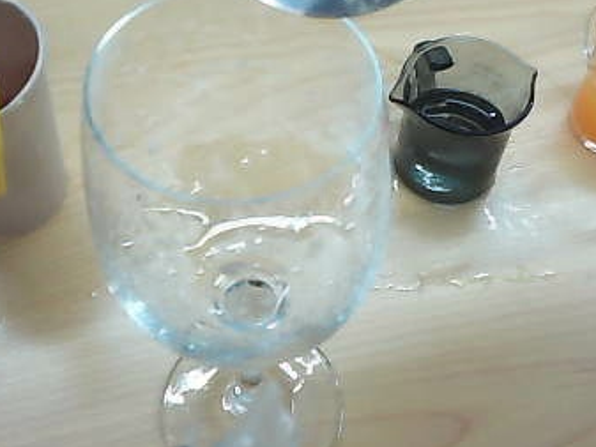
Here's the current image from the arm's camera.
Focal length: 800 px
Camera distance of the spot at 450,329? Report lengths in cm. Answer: approx. 36.0 cm
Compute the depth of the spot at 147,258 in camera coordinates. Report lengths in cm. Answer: approx. 19.7 cm
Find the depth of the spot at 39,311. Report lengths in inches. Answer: approx. 14.1 in
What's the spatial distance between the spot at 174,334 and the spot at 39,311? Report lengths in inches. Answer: approx. 6.7 in
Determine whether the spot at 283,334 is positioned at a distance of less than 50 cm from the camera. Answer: yes
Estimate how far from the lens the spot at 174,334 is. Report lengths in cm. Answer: approx. 21.2 cm
